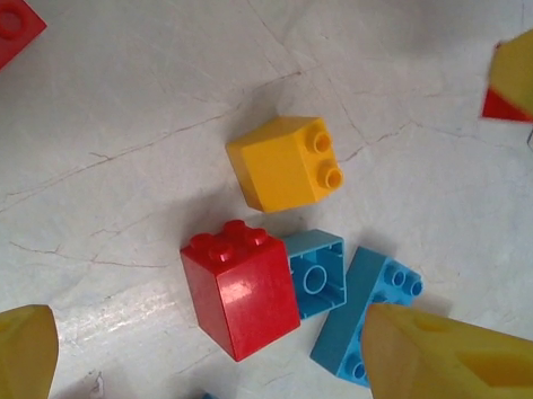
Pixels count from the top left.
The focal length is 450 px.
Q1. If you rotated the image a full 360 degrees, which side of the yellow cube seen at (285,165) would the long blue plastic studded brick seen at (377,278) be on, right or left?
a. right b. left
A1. a

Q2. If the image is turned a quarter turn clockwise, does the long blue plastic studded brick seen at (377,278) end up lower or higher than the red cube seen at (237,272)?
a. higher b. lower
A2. b

